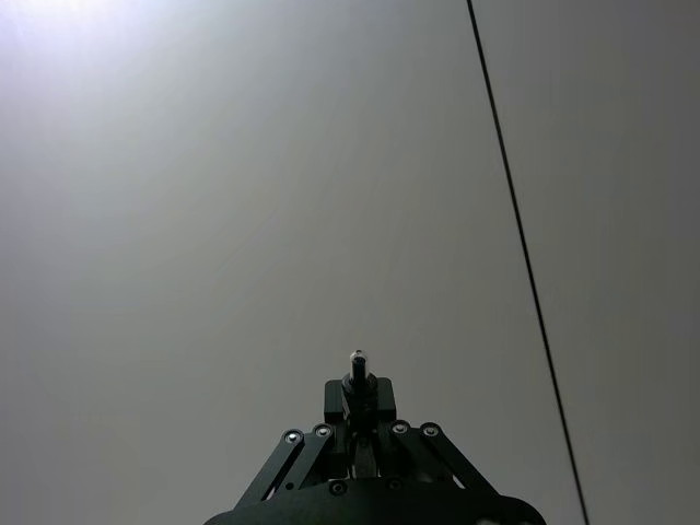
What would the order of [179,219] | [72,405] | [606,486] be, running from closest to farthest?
[606,486], [179,219], [72,405]

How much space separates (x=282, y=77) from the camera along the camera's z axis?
1.578 feet

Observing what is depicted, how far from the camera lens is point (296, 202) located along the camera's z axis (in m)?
0.500

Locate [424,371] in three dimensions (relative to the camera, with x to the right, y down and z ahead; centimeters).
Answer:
(8.6, 12.1, 48.1)

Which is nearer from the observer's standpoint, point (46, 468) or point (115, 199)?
point (115, 199)

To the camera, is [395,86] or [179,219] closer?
[395,86]

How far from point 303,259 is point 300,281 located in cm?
2.7

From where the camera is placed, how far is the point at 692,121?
368 mm

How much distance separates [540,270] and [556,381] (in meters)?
0.115

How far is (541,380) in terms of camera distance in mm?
441

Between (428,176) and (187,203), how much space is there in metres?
0.299

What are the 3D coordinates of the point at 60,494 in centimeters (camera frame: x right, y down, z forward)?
(-46.0, 37.2, 68.5)

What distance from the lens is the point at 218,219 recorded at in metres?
0.532

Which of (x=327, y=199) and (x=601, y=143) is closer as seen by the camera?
(x=601, y=143)

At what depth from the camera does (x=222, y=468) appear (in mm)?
588

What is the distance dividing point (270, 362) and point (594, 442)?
1.209 ft

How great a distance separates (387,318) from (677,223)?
289 millimetres

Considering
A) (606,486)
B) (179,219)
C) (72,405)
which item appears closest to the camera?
(606,486)

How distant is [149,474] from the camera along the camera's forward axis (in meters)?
0.623

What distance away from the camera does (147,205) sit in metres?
0.555

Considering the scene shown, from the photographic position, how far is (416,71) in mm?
439

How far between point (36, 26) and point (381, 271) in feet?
1.766

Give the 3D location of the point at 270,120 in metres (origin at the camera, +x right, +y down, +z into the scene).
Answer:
(-0.088, -0.163, 0.493)
